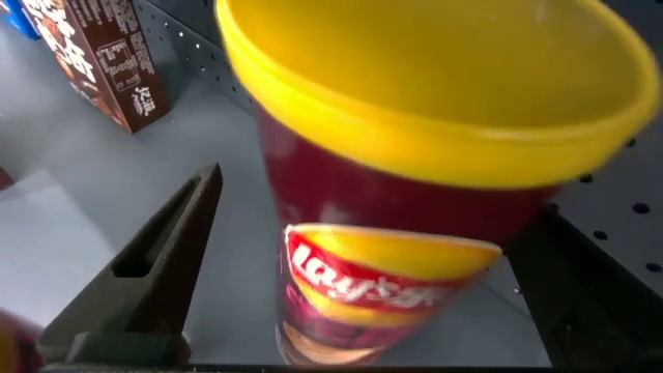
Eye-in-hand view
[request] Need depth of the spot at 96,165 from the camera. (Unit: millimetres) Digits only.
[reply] 316
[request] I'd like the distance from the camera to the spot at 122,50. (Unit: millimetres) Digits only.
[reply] 289
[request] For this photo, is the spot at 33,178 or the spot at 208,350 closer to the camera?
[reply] spot at 208,350
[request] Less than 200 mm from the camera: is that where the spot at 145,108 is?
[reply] No
